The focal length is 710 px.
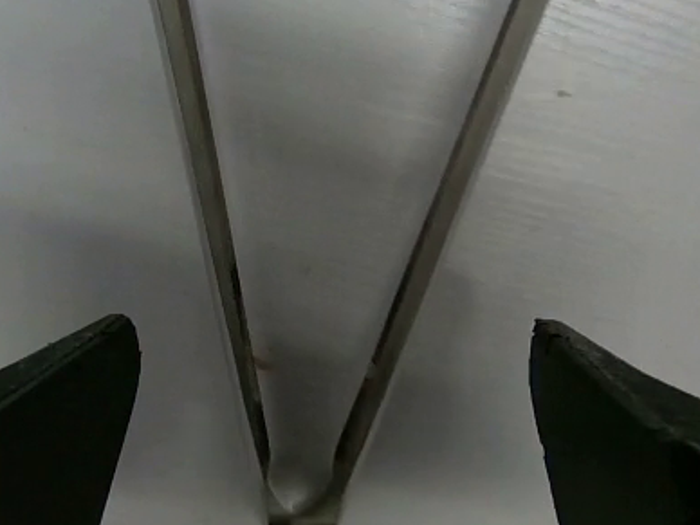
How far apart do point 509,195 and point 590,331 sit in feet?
0.14

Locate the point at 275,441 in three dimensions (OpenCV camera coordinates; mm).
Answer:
(-21, 49, 196)

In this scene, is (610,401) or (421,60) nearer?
(610,401)

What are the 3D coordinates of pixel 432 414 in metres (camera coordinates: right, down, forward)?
(0.022, 0.041, 0.193)

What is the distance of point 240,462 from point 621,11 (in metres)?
0.15

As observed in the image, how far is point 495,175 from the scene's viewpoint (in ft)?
0.56

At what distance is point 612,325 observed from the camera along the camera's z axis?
0.18m

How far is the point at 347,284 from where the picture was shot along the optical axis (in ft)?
0.59

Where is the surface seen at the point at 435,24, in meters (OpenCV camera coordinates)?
(0.019, -0.053, 0.158)

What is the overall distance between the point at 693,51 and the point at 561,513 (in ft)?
0.35

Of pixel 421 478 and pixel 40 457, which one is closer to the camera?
pixel 40 457

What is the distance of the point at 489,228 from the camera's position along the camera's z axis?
17.4 cm

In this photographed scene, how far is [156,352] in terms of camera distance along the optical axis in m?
0.19

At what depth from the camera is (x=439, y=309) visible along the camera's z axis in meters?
0.18

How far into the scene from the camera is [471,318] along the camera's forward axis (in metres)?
0.18

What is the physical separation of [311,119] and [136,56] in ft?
0.14

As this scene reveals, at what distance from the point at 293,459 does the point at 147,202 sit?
8.1cm

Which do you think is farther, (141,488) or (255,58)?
(141,488)

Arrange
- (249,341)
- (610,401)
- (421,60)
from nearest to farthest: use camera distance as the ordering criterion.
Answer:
(610,401)
(421,60)
(249,341)

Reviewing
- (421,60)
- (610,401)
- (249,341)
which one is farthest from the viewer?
(249,341)

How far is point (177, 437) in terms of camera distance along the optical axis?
0.644ft

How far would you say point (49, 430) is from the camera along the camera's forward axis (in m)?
0.11
